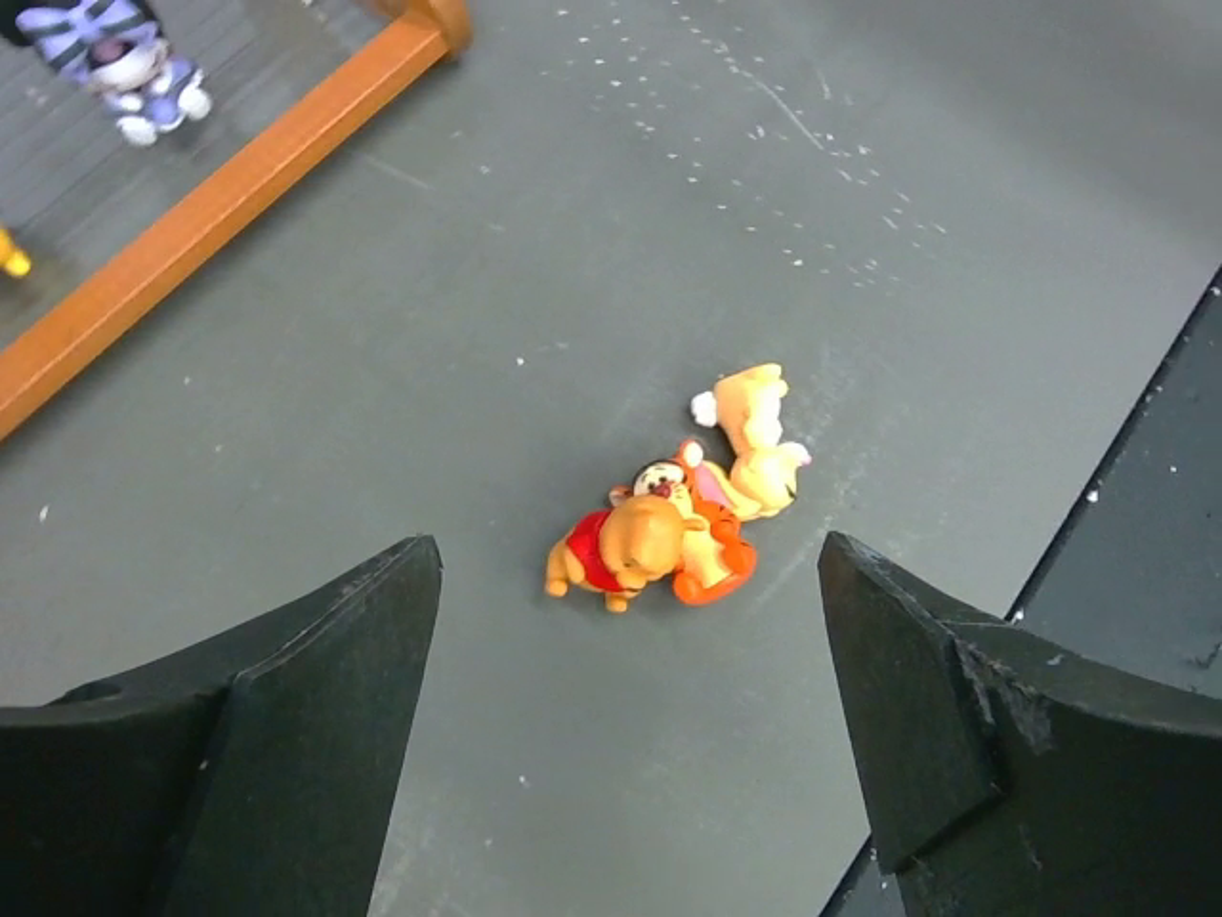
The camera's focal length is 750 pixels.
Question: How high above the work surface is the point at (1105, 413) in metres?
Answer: The point at (1105, 413) is 0.00 m above the work surface.

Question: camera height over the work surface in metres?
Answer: The lens's height over the work surface is 0.26 m.

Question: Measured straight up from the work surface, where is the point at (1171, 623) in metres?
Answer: The point at (1171, 623) is 0.00 m above the work surface.

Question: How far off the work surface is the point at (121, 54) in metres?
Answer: Relative to the work surface, the height of the point at (121, 54) is 0.05 m.

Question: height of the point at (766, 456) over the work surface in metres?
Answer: Measured up from the work surface, the point at (766, 456) is at 0.02 m.

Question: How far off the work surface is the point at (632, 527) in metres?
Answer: The point at (632, 527) is 0.04 m above the work surface.

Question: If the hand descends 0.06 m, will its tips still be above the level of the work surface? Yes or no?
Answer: Yes.

